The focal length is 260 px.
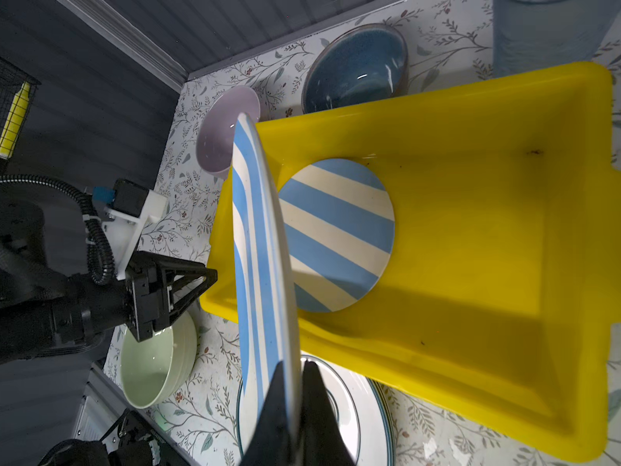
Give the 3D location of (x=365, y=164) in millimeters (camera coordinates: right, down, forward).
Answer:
(73, -88, 357)

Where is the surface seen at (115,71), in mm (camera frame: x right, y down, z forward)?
(-466, -360, 594)

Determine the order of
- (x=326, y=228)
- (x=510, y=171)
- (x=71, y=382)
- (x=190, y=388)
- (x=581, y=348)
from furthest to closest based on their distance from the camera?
(x=71, y=382) → (x=190, y=388) → (x=326, y=228) → (x=510, y=171) → (x=581, y=348)

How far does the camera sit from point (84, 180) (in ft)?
1.861

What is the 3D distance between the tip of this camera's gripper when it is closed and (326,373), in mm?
250

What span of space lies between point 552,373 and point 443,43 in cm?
36.2

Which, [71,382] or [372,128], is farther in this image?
[71,382]

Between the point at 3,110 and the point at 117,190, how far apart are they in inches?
13.91

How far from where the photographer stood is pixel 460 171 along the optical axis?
30.0 cm

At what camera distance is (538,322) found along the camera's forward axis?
243 millimetres

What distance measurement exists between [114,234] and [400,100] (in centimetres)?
30.9

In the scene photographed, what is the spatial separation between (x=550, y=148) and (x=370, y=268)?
7.99 inches

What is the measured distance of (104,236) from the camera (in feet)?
0.796

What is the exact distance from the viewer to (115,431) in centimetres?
51.6

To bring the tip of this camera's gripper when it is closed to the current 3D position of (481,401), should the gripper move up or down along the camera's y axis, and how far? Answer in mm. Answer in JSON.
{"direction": "down", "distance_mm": 58}

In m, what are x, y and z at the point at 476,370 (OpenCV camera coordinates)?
(0.157, 0.122, 0.256)

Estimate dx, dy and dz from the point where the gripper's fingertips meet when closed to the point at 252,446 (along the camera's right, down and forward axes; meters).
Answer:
(-0.007, -0.005, -0.039)

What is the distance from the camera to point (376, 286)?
317 millimetres

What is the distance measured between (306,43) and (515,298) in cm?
48.7

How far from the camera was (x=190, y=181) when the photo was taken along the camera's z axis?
0.571 metres

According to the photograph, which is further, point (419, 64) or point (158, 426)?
point (158, 426)

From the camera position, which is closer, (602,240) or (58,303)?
(602,240)

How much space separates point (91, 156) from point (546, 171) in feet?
2.632

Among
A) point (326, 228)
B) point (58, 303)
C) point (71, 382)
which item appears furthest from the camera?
point (71, 382)

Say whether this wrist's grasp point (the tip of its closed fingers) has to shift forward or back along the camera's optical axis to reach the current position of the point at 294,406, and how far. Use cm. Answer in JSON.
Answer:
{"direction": "back", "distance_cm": 2.8}

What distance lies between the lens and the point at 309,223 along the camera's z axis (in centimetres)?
37.1

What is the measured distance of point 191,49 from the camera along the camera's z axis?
0.632 meters
